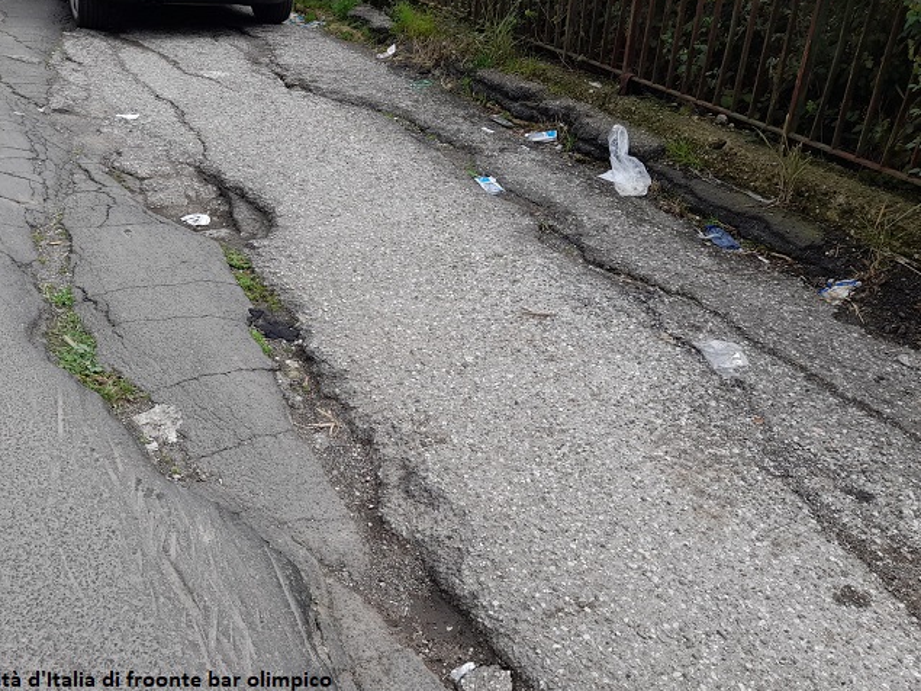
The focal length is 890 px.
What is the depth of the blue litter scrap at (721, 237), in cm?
449.8
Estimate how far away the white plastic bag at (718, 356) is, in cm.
351.2
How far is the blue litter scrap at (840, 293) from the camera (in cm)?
399.8
